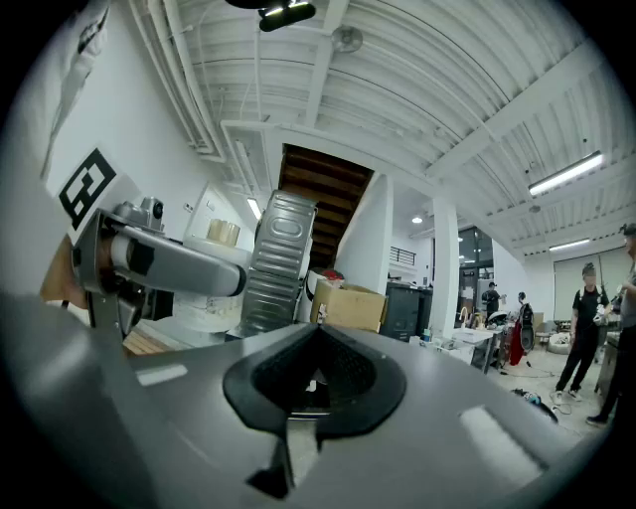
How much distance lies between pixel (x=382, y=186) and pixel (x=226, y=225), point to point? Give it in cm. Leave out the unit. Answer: 212.8
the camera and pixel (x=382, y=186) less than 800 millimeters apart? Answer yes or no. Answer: no
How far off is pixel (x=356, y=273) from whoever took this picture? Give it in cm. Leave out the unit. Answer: 207.4
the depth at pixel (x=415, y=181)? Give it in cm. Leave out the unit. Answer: 167.6
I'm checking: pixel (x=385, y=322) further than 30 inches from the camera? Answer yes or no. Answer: yes
